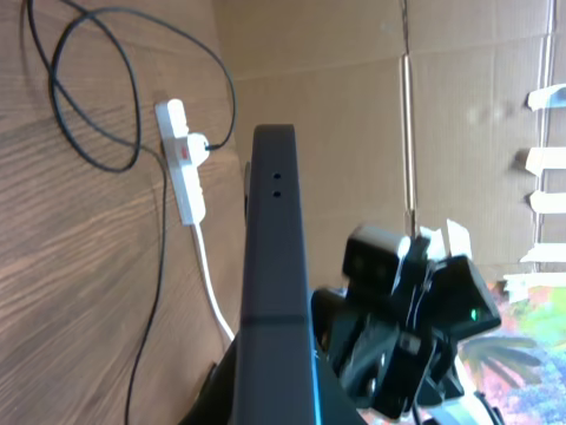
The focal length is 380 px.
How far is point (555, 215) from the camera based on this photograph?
3.131 ft

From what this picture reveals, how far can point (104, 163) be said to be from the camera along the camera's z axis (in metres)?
0.466

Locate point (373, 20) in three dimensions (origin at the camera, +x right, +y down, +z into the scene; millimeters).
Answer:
(211, -448, 894)

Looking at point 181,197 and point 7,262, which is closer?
point 7,262

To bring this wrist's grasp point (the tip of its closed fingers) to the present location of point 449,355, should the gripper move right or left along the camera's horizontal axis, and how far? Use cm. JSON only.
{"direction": "right", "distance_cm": 16.2}

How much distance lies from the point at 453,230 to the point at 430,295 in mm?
733

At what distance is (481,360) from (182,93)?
1.081m

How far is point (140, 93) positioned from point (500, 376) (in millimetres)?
1203

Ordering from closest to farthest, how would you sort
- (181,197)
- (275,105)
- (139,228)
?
(139,228), (181,197), (275,105)

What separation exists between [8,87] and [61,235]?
0.476 feet

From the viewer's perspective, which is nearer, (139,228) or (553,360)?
(139,228)

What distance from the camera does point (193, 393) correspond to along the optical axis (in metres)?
0.646

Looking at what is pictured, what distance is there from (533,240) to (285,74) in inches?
29.92

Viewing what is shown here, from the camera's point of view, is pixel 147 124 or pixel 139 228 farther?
pixel 147 124

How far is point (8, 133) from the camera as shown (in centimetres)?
33.7

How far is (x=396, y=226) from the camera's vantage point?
40.24 inches

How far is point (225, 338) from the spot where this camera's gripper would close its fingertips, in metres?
0.761

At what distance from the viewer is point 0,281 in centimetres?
31.7

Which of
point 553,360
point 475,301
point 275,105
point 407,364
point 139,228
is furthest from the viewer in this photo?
point 553,360

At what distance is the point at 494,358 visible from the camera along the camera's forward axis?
110.0 centimetres

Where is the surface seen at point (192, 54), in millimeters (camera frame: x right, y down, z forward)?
(-183, -319, 774)

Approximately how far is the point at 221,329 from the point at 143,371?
11.46 inches

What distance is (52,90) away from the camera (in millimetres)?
391

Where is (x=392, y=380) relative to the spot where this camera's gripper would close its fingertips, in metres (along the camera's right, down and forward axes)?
(0.085, 0.094, 0.196)

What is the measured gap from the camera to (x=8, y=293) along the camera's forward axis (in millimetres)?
323

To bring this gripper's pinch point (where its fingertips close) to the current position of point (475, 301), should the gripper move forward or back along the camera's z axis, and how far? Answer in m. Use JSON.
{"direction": "forward", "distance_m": 0.229}

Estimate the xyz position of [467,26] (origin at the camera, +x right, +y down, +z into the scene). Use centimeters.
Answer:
(41.9, -42.2, 86.6)
